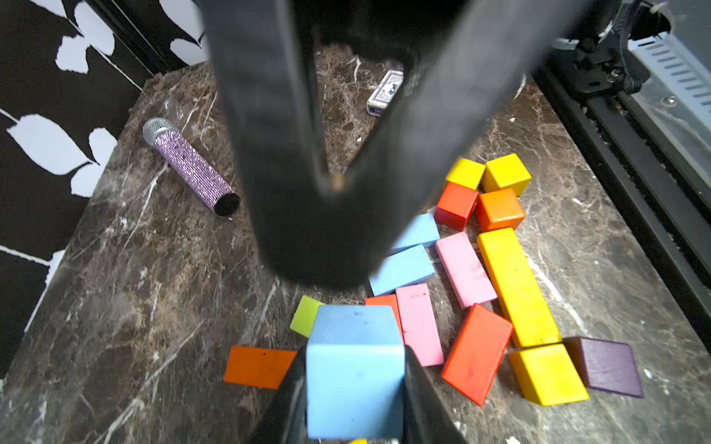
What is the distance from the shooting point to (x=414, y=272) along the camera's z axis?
233mm

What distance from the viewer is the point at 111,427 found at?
0.251 m

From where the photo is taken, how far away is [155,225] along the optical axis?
14.29 inches

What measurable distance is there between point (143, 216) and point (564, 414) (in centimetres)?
52.4

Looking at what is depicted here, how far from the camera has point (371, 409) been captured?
77 millimetres

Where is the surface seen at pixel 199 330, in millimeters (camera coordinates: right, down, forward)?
(-165, 119, 275)

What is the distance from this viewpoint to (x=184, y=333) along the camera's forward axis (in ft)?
0.910

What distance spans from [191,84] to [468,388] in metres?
0.654

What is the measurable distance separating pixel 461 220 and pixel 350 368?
0.194 m

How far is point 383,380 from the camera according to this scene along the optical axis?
7.6 cm

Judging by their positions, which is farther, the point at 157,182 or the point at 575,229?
the point at 157,182

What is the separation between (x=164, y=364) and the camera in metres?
0.267

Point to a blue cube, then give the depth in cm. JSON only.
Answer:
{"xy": [356, 369], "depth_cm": 7.6}

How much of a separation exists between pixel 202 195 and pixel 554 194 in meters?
0.401

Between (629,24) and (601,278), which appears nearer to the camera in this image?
(601,278)

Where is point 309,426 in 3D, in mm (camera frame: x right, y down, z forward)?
(-12, 61, 77)

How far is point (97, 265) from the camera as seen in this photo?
0.356 m

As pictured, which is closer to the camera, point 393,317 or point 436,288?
point 393,317
